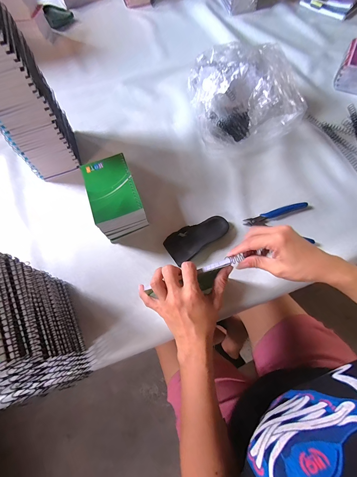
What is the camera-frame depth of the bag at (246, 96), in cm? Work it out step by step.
Edge pixels: (190, 101), (305, 101)
Actual size across the view ~ 24.7 cm
Size in the image = 305 - 190 = 115 px
Focal length ~ 240 px
Depth = focal length * actual size / size in the image = 240 * 24.7 / 115 = 51.5 cm
